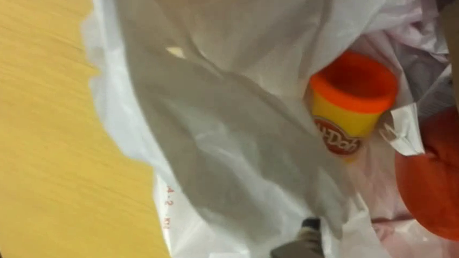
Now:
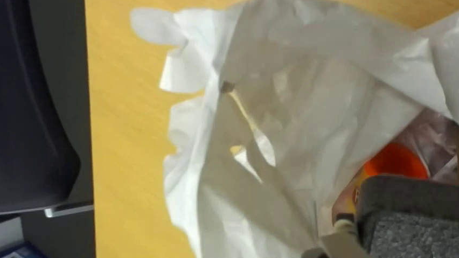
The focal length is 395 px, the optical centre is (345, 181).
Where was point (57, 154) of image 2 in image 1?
out of view
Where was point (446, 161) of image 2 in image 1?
[437, 74]
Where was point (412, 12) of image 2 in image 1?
out of view
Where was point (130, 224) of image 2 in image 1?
[37, 225]
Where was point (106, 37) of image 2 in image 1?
out of view
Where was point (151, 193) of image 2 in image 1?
[51, 182]
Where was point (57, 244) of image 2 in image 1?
out of view
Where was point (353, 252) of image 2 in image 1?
on the gripper
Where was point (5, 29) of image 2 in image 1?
out of view
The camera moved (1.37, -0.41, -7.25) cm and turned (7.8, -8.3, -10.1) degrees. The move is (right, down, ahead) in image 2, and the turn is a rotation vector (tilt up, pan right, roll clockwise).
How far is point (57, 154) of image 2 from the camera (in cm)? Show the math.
Match in image 1: out of view, so can't triangulate
Depth by eye ≈ 68.7 cm
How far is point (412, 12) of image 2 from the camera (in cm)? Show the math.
Match in image 1: out of view, so can't triangulate
Depth by eye ≈ 28.4 cm
